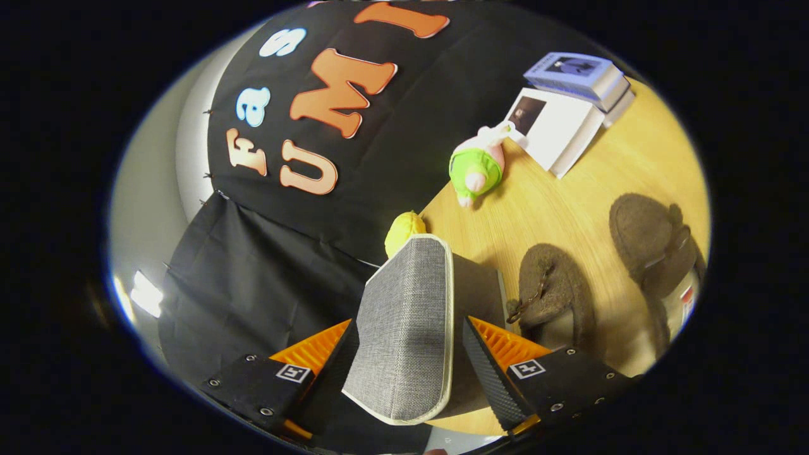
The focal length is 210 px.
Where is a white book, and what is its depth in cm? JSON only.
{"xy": [557, 129], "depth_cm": 23.3}
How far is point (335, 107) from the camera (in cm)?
55.1
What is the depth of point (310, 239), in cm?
108.5
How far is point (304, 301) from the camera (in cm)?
91.6
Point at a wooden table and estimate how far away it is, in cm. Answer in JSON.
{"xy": [569, 201], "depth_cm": 23.7}
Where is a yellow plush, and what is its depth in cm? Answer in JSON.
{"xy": [404, 230], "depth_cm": 58.7}
